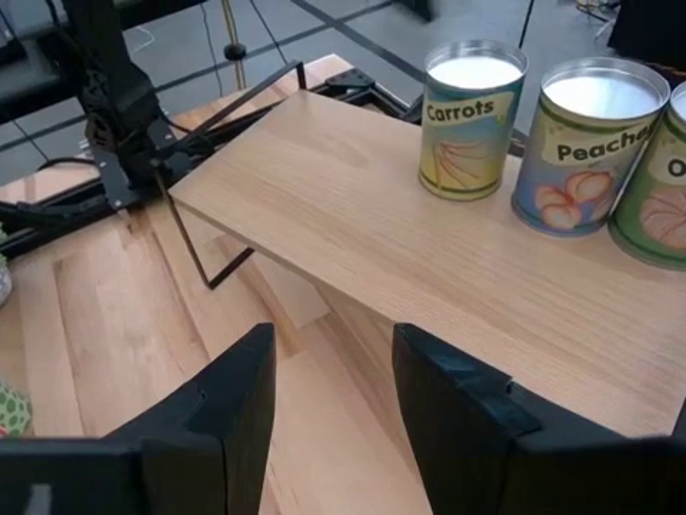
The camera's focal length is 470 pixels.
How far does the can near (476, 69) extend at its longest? 11.4 cm
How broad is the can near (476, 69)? 6.4 cm
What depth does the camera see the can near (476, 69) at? 31.8 cm
